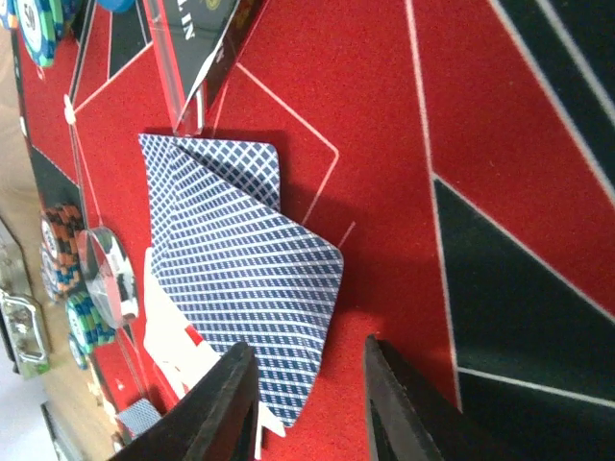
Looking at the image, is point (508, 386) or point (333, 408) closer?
point (508, 386)

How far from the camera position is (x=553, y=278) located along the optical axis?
0.212 feet

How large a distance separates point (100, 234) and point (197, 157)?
11.5cm

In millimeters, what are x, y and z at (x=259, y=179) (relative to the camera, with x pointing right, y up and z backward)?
(-14, 15, -106)

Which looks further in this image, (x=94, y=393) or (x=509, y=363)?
(x=94, y=393)

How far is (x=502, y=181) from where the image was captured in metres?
0.066

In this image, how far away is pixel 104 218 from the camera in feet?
0.694

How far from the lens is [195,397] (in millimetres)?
65

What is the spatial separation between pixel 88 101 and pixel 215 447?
186 millimetres

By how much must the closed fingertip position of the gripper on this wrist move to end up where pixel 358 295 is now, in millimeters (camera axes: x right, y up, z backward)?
(12, 17, 0)

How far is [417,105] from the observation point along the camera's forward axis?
73mm

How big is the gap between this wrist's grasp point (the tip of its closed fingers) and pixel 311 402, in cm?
3.4

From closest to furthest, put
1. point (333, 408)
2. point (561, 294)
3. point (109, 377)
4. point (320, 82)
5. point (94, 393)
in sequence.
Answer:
1. point (561, 294)
2. point (320, 82)
3. point (333, 408)
4. point (109, 377)
5. point (94, 393)

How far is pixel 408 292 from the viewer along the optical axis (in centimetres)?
8.6

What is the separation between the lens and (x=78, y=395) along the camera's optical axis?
1.431ft

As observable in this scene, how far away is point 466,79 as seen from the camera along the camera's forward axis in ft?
0.216

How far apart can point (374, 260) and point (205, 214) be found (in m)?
0.063

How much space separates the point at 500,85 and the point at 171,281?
0.131m

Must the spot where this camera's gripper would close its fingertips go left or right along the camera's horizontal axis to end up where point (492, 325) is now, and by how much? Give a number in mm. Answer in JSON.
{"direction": "right", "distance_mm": 36}

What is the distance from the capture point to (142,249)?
185mm

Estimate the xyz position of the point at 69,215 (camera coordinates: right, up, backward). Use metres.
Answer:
(-0.153, 0.010, -0.238)

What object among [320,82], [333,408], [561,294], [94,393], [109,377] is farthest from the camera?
[94,393]

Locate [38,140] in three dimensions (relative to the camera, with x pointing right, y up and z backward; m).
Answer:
(-0.193, 0.065, -0.266)

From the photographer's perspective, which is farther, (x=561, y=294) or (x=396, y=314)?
(x=396, y=314)

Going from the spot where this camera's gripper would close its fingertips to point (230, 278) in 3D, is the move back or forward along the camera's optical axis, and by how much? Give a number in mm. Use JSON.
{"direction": "forward", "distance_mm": 27}

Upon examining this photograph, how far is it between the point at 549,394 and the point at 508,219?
0.113 ft
